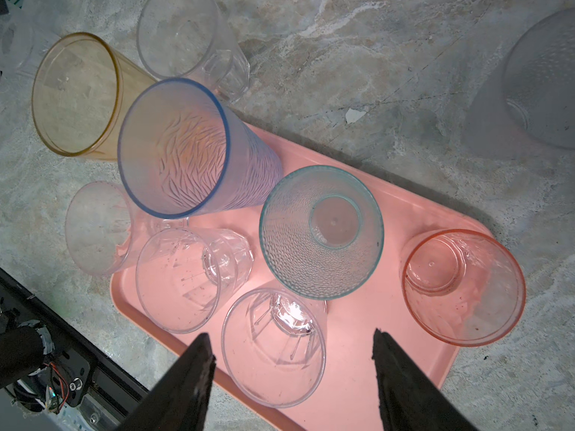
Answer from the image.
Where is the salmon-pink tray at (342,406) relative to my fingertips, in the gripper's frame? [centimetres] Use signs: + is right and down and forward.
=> [5.6, 20.9, 8.7]
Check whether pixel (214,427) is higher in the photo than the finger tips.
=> no
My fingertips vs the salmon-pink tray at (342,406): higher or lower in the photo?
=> higher
